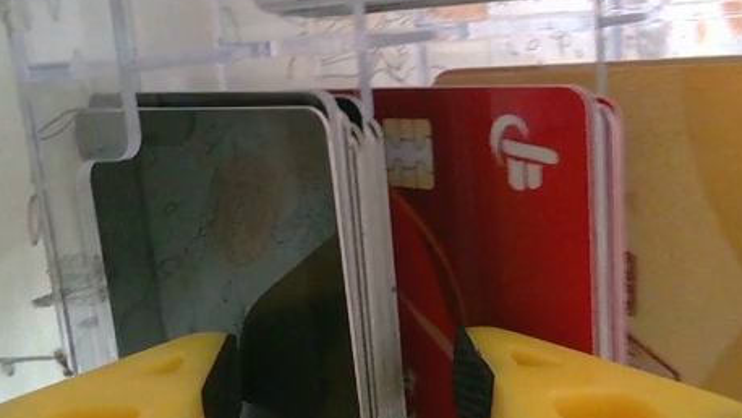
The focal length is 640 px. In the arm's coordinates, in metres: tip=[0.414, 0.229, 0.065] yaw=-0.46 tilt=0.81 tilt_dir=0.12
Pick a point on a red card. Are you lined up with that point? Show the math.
Red card: pixel (514, 200)
Spot straight below the gripper: (348, 358)
Gap right in the image ≈ 0.014 m
Gap up in the image ≈ 0.025 m
Image right, in the arm's axes = (cos(yaw), sin(yaw)) = (cos(-0.46), sin(-0.46)) = (0.896, -0.444)
Image up, in the arm's axes = (-sin(yaw), cos(yaw)) = (0.444, 0.896)
Move = gap right · image right + gap up · image up = 0.014 · (0.896, -0.444) + 0.025 · (0.444, 0.896) = (0.024, 0.016) m
Target = tip + move = (0.414, 0.229) + (0.024, 0.016) = (0.438, 0.245) m
Distance to move = √(0.024² + 0.016²) = 0.029 m
Lined up (within 0.02 m)? 0.029 ≥ 0.02, so no
